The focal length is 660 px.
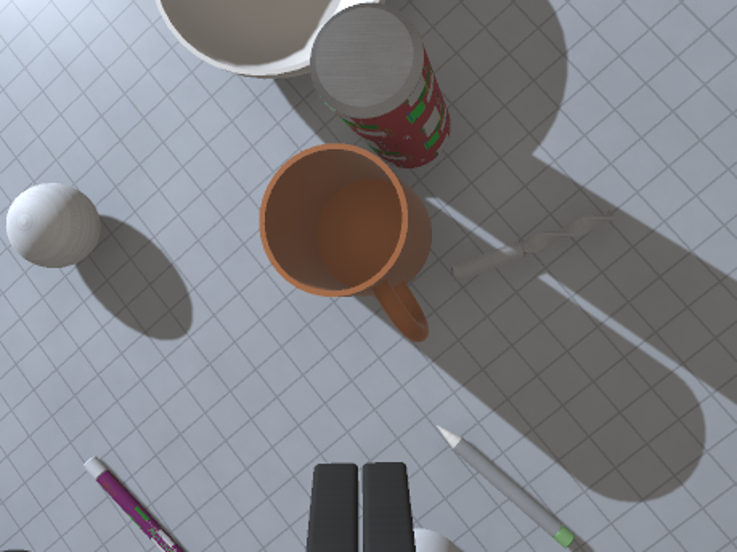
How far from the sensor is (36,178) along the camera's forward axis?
0.485m

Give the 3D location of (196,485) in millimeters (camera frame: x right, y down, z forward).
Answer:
(-116, 141, 452)

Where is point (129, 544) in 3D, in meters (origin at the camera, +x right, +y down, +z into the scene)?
(-0.164, 0.185, 0.462)

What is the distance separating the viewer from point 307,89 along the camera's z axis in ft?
1.450

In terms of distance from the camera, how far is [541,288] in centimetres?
40.6

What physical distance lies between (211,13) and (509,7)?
19.3 centimetres

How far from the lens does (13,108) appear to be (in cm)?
49.1

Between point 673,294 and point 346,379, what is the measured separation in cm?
20.8

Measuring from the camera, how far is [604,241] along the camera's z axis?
15.69 inches

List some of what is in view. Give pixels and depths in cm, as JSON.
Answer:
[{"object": "mug", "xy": [347, 230], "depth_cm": 42.9}, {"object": "pen", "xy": [509, 488], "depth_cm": 39.8}, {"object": "can", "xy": [381, 84], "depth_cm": 29.3}, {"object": "bowl", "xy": [260, 7], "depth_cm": 44.6}, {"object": "ball", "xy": [53, 225], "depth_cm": 42.2}]

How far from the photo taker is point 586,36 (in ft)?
1.323

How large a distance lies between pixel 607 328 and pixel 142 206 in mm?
320

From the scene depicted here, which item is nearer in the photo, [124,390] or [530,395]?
[530,395]

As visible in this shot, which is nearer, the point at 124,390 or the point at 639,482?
the point at 639,482

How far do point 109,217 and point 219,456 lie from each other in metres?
0.183

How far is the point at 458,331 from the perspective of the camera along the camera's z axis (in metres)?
0.416

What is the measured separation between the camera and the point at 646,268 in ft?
1.289
